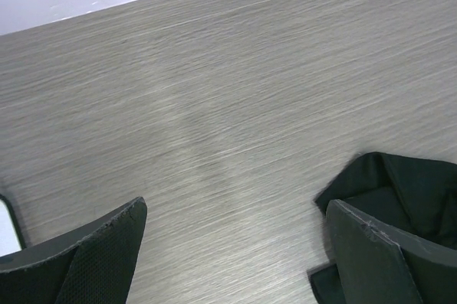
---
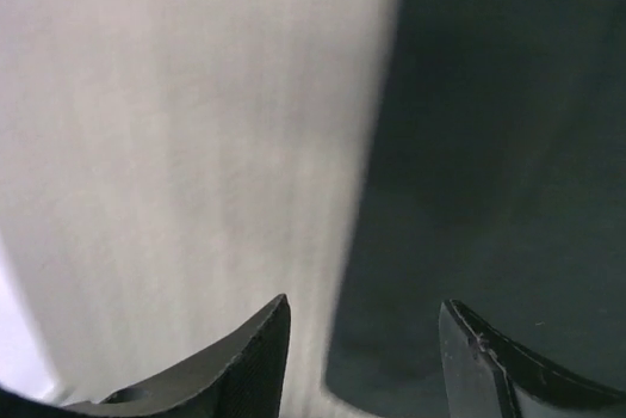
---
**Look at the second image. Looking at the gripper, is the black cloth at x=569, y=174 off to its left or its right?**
right

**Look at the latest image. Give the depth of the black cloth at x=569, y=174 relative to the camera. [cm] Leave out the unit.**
15.5

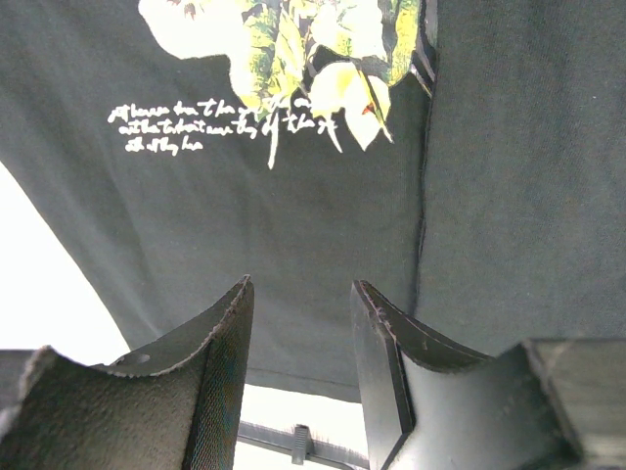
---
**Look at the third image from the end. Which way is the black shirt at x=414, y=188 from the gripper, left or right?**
right

